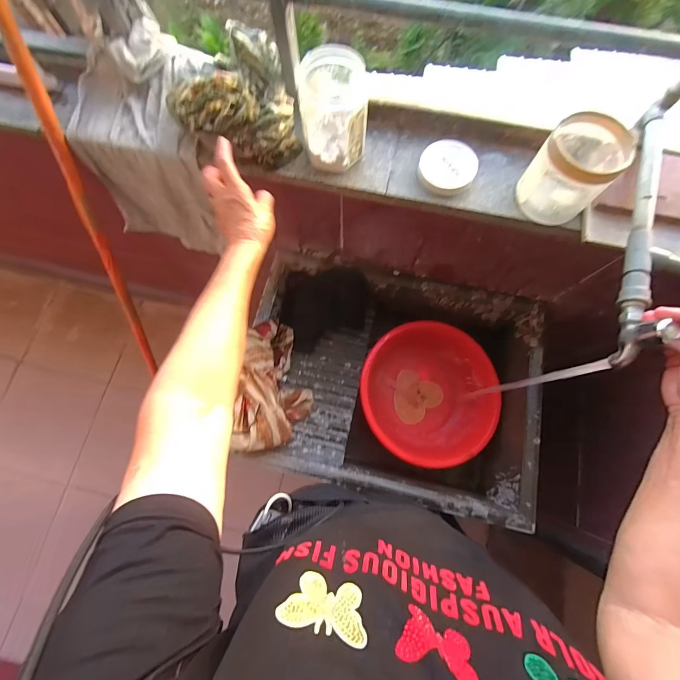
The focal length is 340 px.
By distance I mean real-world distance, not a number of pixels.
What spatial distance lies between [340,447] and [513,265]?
469 mm

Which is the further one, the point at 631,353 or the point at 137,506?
the point at 631,353

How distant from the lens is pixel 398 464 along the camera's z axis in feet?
2.683

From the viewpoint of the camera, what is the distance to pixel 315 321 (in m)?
0.730

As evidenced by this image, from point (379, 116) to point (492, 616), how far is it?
0.640m

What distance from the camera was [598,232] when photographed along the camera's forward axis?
0.480 metres

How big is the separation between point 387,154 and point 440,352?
1.548 ft

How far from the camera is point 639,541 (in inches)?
12.69

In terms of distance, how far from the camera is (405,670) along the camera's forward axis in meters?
0.184

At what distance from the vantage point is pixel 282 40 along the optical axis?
473 millimetres

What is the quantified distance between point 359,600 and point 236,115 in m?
0.567

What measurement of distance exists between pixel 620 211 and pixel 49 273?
1.943m

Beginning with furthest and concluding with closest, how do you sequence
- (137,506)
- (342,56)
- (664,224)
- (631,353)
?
(664,224)
(342,56)
(631,353)
(137,506)

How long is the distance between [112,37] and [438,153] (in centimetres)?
56.2

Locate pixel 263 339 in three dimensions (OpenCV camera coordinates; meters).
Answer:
(-0.152, -0.001, 0.670)

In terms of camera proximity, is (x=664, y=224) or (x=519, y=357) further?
(x=519, y=357)

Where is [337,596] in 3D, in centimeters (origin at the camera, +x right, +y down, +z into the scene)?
(-0.2, 17.3, 22.6)

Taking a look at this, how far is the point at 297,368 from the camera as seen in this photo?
0.723 m

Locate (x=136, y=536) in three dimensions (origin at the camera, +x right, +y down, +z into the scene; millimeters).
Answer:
(-118, 114, 194)

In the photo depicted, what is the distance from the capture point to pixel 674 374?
1.211ft

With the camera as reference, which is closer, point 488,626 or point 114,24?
point 488,626

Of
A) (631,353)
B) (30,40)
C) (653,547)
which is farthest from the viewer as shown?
(30,40)

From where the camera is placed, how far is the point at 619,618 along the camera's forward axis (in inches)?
11.77
